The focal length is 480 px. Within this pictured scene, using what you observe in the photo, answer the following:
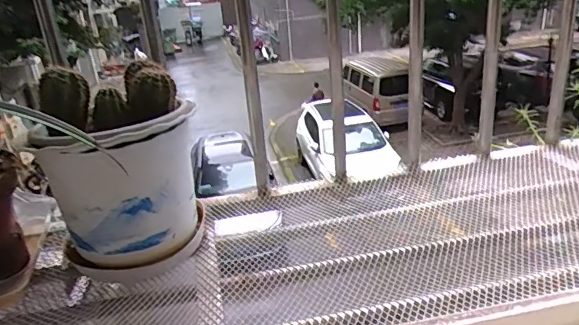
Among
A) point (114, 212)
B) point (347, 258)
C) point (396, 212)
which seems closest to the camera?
point (114, 212)

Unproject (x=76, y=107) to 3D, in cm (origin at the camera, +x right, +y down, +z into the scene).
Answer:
(-23.9, -6.2, 53.9)

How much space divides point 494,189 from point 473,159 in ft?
0.324

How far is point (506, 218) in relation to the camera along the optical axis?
1.971 ft

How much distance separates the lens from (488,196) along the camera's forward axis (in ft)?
2.131

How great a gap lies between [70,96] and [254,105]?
236mm

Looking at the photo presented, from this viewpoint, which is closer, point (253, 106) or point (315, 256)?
point (315, 256)

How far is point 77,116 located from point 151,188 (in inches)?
4.57

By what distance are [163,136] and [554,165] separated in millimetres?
560

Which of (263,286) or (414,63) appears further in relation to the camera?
(414,63)

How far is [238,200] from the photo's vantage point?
2.295 ft

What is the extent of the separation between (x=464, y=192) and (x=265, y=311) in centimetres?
33.8

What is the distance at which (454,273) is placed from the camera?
0.511m

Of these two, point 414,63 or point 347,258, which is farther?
point 414,63

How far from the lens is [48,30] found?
611 millimetres

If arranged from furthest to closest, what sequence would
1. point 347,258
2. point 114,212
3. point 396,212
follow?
point 396,212 → point 347,258 → point 114,212

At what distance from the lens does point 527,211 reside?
2.004 feet

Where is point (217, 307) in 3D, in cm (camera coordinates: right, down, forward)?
(-7.3, 14.6, 48.4)

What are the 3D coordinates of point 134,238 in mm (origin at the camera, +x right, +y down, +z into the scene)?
(-165, 81, 512)

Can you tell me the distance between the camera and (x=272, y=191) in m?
0.705

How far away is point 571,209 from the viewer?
60.7 centimetres

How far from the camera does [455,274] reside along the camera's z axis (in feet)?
1.673

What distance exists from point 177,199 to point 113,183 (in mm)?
146
